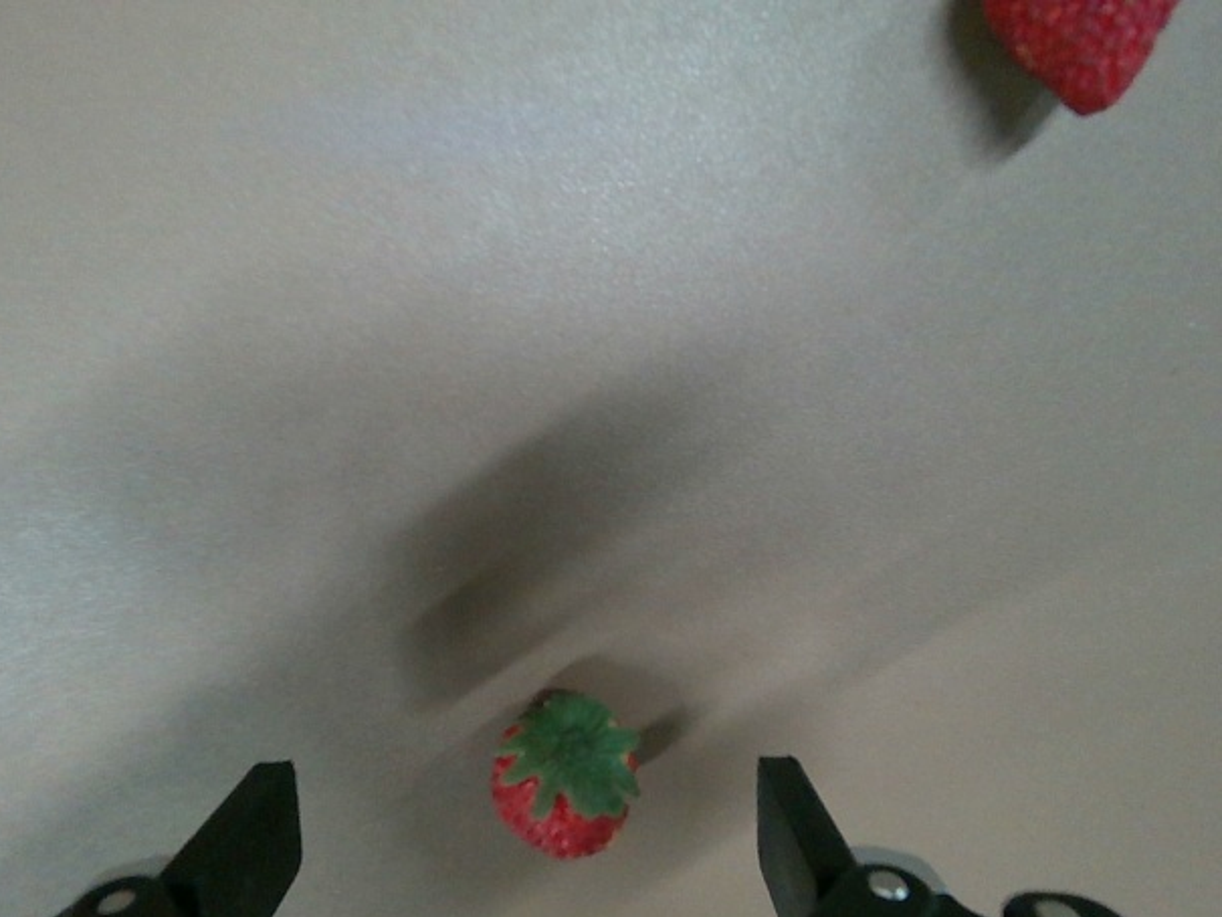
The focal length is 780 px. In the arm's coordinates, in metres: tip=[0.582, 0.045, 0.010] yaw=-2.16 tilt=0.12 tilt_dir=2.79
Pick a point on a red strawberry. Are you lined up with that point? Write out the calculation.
Red strawberry: pixel (1085, 49)
Spot straight below the gripper: (529, 772)
Offset right in the picture ≈ 0.096 m
Offset up in the picture ≈ 0.137 m
Picture right, in the arm's axes = (cos(yaw), sin(yaw)) = (cos(-2.16), sin(-2.16)) = (-0.556, -0.831)
Picture up, in the arm's axes = (-sin(yaw), cos(yaw)) = (0.831, -0.556)
Move = offset right × picture right + offset up × picture up = 0.096 × (-0.556, -0.831) + 0.137 × (0.831, -0.556) = (0.060, -0.156) m
Goal = tip + move = (0.582, 0.045) + (0.060, -0.156) = (0.642, -0.111) m
Distance to move = √(0.060² + (-0.156)²) = 0.167 m
Lined up (within 0.02 m)? 0.167 ≥ 0.02, so no
